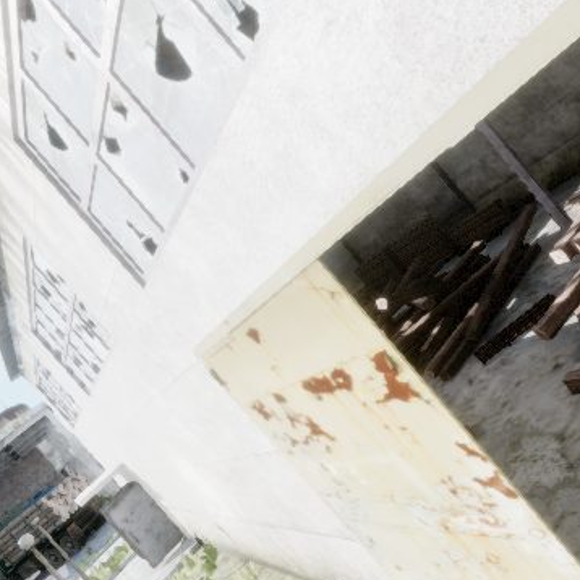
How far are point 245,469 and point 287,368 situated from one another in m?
3.37

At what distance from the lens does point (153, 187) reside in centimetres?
1497

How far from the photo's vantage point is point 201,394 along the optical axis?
6441mm

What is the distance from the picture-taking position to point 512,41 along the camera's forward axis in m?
1.71

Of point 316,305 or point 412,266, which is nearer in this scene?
point 316,305

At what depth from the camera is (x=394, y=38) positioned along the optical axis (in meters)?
2.00

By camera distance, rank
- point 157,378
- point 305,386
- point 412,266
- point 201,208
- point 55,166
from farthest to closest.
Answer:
point 412,266 → point 157,378 → point 55,166 → point 305,386 → point 201,208

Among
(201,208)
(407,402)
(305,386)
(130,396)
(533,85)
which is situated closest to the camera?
(407,402)

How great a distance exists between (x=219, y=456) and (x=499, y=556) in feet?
15.2

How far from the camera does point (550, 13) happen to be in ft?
5.23

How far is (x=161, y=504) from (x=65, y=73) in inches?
489

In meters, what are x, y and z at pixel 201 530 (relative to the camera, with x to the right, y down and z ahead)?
(-2.18, 5.97, 13.13)

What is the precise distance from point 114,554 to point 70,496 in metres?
12.3

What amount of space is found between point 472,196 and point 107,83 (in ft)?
65.5

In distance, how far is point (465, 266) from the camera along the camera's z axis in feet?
48.0

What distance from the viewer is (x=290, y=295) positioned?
359 cm

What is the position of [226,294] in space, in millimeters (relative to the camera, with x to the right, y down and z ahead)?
(-527, 28, 4340)

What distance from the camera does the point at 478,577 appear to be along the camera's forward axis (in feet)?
13.8

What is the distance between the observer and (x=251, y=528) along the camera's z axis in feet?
29.8

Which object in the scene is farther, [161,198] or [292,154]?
[161,198]

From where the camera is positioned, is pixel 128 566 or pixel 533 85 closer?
pixel 533 85

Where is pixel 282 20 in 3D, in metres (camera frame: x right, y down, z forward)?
(-0.03, -1.22, 2.31)

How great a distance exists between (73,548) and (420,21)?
34.4 m
